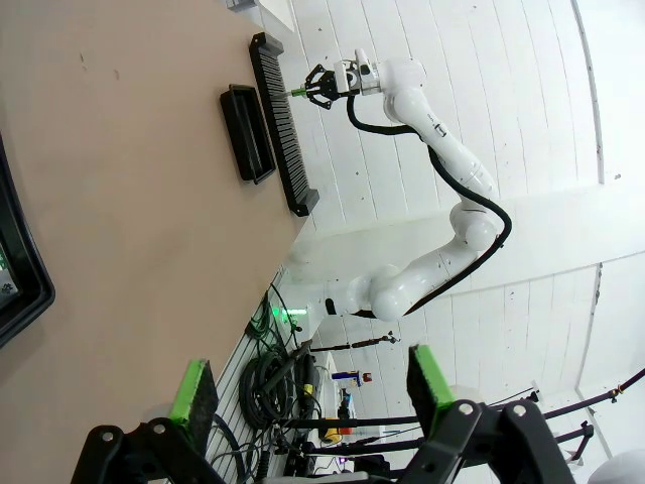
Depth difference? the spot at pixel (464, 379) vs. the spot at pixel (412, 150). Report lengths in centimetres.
approximately 56 cm
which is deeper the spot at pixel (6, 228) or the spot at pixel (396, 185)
the spot at pixel (396, 185)
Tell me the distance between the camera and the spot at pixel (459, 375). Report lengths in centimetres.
approximately 257 cm
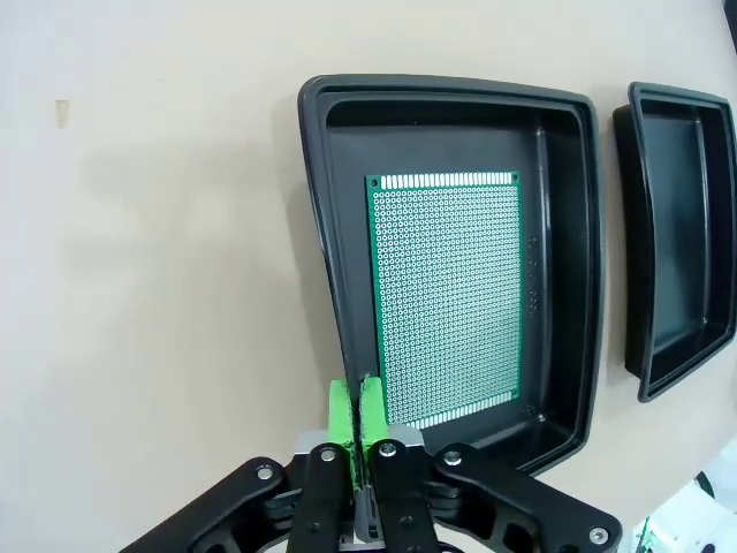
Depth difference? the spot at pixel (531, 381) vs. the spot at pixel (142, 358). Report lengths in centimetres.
approximately 5 cm
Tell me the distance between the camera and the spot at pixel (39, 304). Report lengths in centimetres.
approximately 14 cm
